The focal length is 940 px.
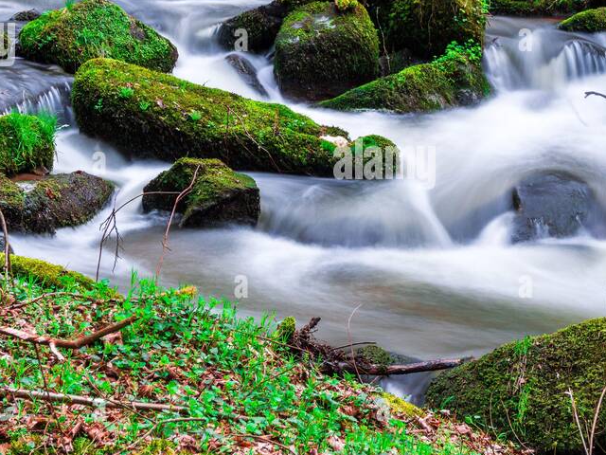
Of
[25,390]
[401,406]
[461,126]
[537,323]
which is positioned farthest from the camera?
[461,126]

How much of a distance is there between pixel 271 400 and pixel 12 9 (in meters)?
10.4

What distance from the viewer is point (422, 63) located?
12475 millimetres

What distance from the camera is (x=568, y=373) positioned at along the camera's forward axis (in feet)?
18.5

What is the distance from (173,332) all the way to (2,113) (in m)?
5.83

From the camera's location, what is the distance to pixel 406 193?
986cm

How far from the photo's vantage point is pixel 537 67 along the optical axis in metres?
12.8

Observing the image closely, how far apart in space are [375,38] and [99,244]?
536cm

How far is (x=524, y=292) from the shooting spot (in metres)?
8.14

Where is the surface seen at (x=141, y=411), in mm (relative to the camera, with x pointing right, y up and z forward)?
(-715, -821, 4291)

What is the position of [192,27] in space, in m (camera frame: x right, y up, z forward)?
(-1.56, 2.86, 13.53)

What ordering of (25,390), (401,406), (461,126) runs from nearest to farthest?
(25,390)
(401,406)
(461,126)

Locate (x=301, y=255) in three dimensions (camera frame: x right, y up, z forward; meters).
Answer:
(-0.01, -0.26, 8.83)

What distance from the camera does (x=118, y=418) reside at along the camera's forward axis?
4.17 metres

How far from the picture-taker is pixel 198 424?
4262 mm

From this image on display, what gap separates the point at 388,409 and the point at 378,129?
640cm

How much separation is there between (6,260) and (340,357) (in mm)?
2162

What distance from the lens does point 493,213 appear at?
9.61m

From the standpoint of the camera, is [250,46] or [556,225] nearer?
[556,225]

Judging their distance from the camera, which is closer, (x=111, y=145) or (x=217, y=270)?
(x=217, y=270)

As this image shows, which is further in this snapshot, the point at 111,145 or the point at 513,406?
the point at 111,145

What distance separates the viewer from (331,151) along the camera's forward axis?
10.00m

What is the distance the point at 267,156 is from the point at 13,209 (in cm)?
277
